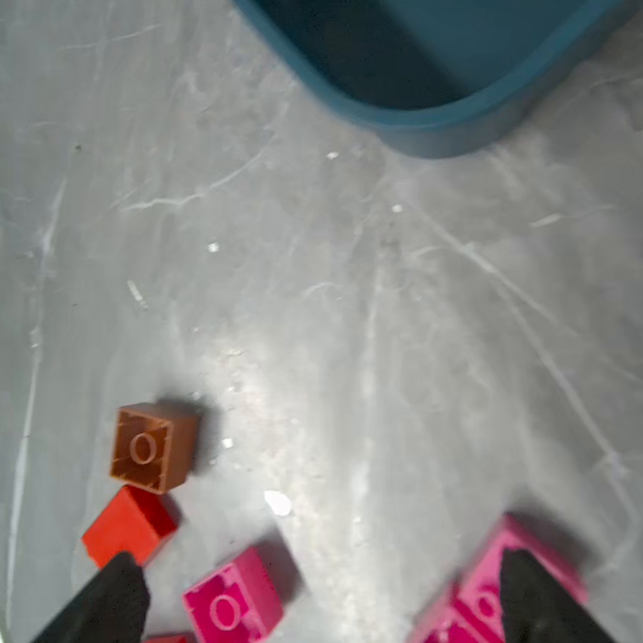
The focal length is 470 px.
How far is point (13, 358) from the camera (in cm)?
28.3
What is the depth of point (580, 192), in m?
0.185
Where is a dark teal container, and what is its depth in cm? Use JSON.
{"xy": [428, 5], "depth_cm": 20.7}
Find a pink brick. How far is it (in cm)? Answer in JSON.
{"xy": [235, 608], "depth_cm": 20.2}
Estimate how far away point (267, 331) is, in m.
0.228
